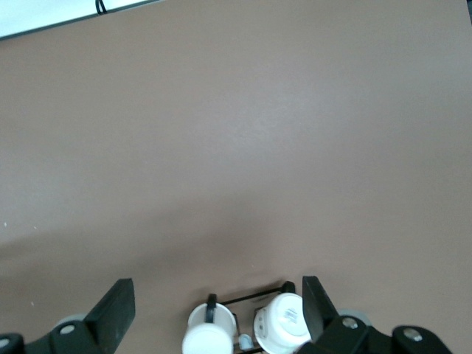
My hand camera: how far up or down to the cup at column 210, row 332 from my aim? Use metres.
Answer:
0.242 down
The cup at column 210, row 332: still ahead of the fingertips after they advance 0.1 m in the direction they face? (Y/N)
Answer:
Y
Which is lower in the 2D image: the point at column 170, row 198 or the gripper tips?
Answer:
the gripper tips
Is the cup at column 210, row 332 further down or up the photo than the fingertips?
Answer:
down
